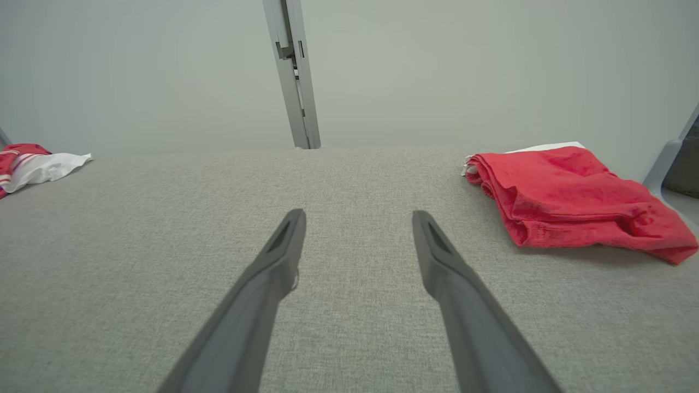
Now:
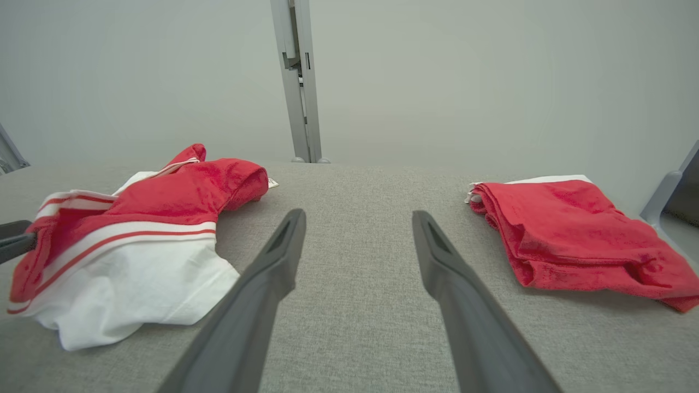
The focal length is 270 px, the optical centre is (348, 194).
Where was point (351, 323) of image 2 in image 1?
[355, 287]
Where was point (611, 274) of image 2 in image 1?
[603, 229]
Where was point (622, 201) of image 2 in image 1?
[620, 170]
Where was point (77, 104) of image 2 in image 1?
[77, 107]
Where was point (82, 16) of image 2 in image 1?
[76, 19]
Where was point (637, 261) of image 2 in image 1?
[628, 215]
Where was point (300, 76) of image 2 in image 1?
[295, 68]
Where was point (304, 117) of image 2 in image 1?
[302, 109]
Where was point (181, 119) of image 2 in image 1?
[180, 116]
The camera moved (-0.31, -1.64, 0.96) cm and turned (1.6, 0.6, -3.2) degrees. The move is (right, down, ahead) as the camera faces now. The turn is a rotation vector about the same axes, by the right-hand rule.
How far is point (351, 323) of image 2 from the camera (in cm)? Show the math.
Same point in image 1: (355, 287)
Lens distortion: small
With the camera's turn undone = (355, 287) rotated by (-1.6, -0.6, 3.2) degrees = (347, 296)
Shift in y = 296 - 323 = -27 px
Pixels from centre = 296 - 194 = 102 px
Depth = (focal length × move down - pixels from centre × move ahead) / shift = (270 × (-1.64) - 102 × 0.96) / (-27) = (-442.8 - 97.92) / (-27) = -540.72 / (-27) = 20.0 cm
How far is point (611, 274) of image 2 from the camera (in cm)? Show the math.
Same point in image 1: (603, 229)
Lens distortion: too large to triangulate
Depth by eye ≈ 19.1 cm
